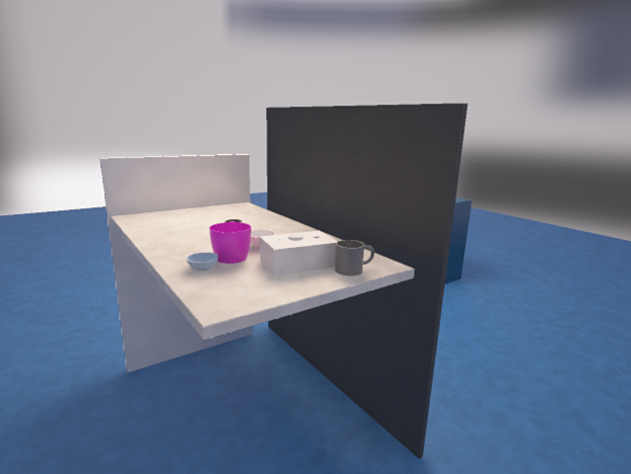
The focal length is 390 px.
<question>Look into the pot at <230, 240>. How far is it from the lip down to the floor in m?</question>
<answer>0.090 meters.</answer>
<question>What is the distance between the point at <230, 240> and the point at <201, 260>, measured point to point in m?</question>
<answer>0.099 meters.</answer>
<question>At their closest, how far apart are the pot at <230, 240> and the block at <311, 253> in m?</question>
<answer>0.028 meters.</answer>
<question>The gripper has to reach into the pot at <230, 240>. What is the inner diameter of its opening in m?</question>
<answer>0.113 meters.</answer>
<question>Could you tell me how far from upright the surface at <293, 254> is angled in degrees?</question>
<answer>0°.</answer>
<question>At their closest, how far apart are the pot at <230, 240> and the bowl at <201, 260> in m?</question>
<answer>0.010 meters.</answer>
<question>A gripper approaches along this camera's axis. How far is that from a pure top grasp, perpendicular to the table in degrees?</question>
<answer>74°.</answer>
